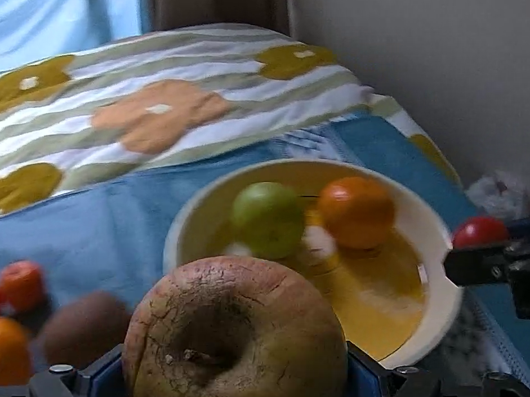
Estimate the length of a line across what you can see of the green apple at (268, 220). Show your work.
True size: about 5.0 cm
Endpoints: (231, 220), (304, 220)
Apparent size = 304 - 231 = 73 px
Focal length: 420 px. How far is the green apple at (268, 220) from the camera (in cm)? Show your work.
Depth = focal length * true size / apparent size = 420 * 5.0 / 73 = 28.8 cm
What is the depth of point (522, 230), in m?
0.18
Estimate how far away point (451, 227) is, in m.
0.32
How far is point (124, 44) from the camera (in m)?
1.08
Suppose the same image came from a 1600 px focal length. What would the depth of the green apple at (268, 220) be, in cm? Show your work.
Depth = focal length * true size / apparent size = 1600 * 5.0 / 73 = 109.6 cm
